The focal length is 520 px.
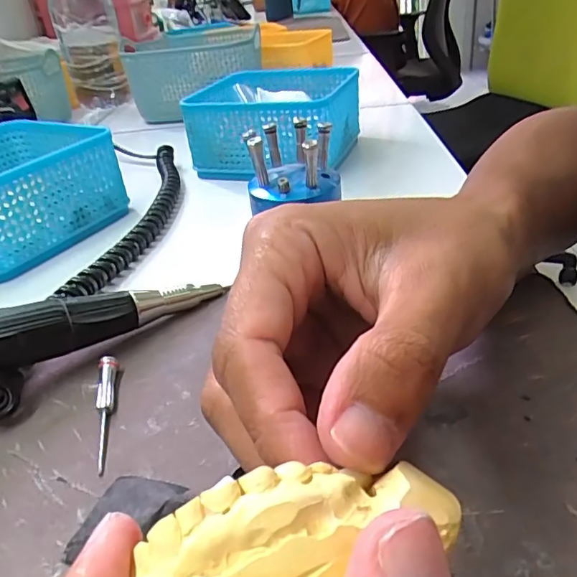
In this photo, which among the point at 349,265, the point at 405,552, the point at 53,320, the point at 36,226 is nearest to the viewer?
the point at 405,552

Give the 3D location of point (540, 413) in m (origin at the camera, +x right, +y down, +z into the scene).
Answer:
(0.095, 0.047, 0.195)

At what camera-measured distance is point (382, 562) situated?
75 mm

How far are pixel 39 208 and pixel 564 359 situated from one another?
1.043ft

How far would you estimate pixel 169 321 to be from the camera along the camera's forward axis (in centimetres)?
26.9

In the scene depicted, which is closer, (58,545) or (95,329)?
(58,545)

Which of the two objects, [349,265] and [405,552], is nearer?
[405,552]

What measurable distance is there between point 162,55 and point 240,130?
0.245 m

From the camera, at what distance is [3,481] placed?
0.194m

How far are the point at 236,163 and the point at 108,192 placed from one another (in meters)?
0.108

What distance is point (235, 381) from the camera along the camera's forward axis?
0.401 feet

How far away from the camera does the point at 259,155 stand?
30.7 cm

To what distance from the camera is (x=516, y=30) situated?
1.423 m

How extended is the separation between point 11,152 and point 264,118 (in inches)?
8.77

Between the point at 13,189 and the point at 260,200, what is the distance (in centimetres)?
15.6

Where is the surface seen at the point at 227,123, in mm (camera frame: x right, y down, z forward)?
(-49, -132, 411)

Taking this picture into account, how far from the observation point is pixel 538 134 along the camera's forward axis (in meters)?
0.310

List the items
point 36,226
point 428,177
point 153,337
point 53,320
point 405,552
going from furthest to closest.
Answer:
point 428,177
point 36,226
point 153,337
point 53,320
point 405,552

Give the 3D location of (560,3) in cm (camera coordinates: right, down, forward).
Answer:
(69.6, -73.1, 132.4)

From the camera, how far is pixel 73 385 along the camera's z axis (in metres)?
0.238

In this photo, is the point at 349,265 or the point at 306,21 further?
the point at 306,21

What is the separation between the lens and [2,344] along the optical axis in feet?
0.709

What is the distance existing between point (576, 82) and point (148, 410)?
1.555m
